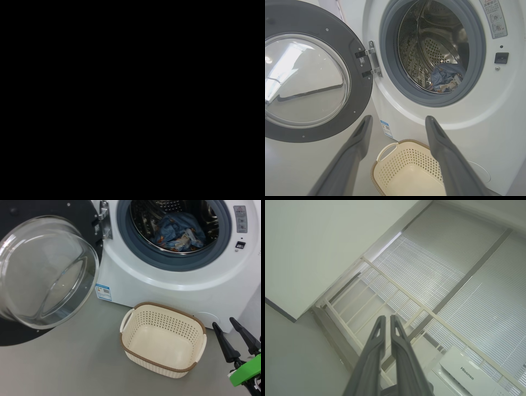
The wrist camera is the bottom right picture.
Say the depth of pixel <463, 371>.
About 0.48 m.
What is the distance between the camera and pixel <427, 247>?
About 1.54 m.
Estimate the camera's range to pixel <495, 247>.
About 1.36 m.
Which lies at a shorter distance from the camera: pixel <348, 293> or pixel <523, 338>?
Pixel <523, 338>.
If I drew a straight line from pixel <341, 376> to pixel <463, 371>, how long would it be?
About 1.03 m.
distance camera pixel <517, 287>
About 1.21 m.
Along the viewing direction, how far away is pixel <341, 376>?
About 1.12 m.
